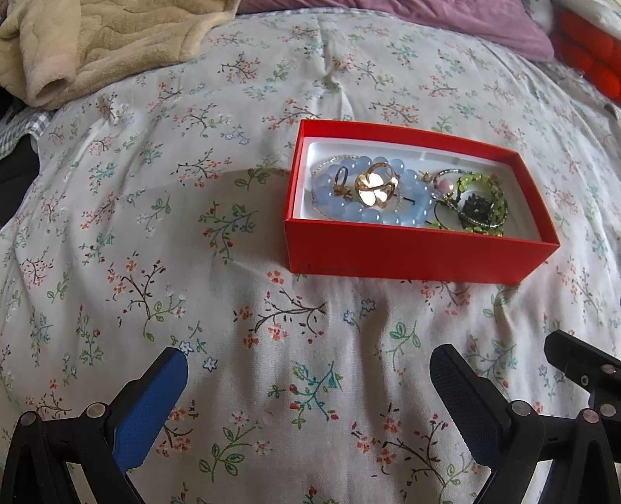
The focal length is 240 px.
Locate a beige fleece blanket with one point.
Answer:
[101,42]

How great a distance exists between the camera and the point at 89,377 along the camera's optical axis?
14.4 cm

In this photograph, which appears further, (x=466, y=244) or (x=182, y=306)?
(x=182, y=306)

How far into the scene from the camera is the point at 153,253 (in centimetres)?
19.0

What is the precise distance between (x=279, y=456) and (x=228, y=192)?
0.19m

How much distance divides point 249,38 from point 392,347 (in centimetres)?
45.0

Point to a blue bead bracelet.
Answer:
(411, 182)

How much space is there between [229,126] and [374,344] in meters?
0.24

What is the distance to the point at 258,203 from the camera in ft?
0.67

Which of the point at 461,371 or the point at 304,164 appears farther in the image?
the point at 304,164

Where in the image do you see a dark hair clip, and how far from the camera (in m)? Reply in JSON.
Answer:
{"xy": [475, 204], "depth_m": 0.161}

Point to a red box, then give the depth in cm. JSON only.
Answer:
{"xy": [419, 252], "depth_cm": 15.3}

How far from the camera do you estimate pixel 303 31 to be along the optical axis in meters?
0.32

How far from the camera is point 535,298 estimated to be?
16.4 cm

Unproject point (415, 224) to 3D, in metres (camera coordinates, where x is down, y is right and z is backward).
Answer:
(-0.021, 0.062, -0.157)

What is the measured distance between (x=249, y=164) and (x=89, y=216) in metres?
0.17

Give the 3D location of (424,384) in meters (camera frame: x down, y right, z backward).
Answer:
(0.072, 0.067, -0.143)

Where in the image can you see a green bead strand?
(484, 186)

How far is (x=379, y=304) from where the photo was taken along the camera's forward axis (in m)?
0.17

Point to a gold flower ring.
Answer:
[378, 186]

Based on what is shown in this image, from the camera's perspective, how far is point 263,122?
0.26 metres

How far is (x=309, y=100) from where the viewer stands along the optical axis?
10.66 inches

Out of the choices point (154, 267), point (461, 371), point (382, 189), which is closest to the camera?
point (461, 371)
